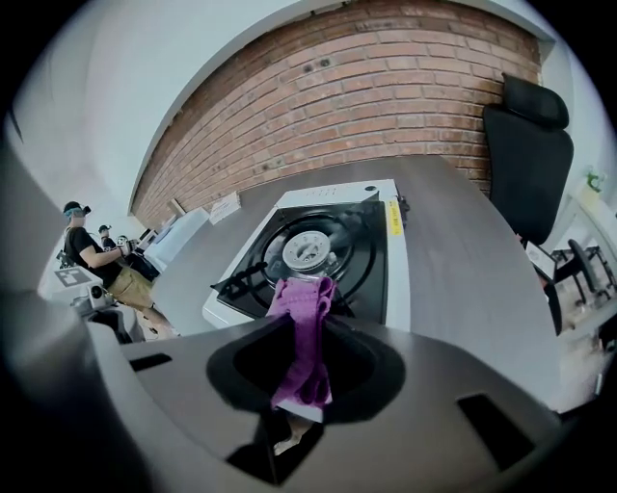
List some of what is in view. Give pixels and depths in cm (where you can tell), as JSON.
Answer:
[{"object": "black office chair", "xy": [525, 145]}, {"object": "brick wall", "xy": [386, 88]}, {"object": "cloth", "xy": [301, 299], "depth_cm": 9.8}]

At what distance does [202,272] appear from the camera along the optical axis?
0.402m

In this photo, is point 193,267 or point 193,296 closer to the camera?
point 193,296

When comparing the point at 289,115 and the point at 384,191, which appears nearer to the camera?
the point at 384,191

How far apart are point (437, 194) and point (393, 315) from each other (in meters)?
0.378

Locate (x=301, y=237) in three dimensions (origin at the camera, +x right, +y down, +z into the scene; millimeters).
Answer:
(-8, -10, 221)

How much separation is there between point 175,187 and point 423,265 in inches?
71.63

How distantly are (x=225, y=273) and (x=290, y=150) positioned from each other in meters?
0.676

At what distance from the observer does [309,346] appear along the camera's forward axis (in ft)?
0.317

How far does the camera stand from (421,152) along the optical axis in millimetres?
474

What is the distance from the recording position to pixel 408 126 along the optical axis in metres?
0.424

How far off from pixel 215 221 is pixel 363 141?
798 millimetres

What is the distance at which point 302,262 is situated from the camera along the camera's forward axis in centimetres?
18.8

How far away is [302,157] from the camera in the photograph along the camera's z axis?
66.7 cm

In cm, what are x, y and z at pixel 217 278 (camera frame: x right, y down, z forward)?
(-24.4, 9.6, 35.6)

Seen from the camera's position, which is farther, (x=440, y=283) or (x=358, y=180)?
(x=358, y=180)

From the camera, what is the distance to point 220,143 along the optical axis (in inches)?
27.58

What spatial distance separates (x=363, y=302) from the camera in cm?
12.5
